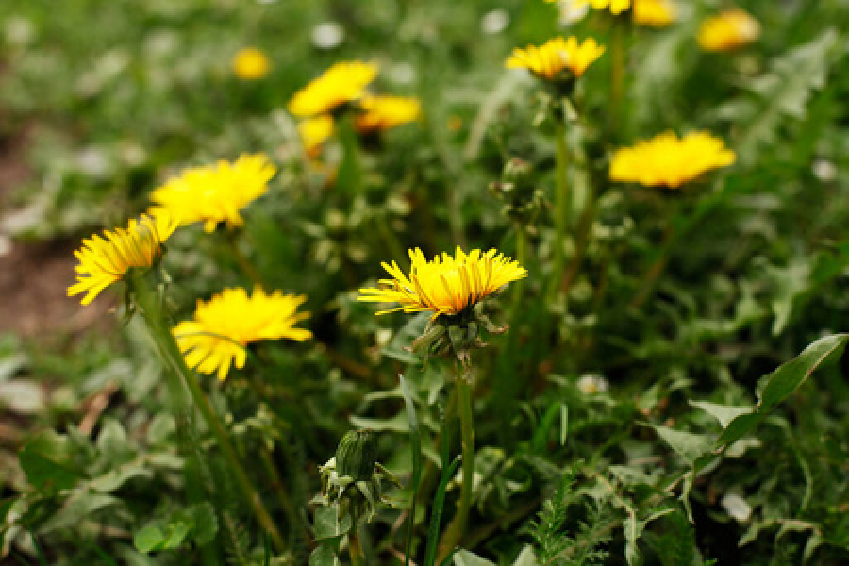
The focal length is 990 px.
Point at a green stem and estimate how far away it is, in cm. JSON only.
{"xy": [199, 399], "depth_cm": 26.5}
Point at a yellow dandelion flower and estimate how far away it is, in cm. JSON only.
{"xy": [444, 282], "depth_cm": 23.2}
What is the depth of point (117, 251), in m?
0.25
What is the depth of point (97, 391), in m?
0.37
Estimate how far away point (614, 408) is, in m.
0.29
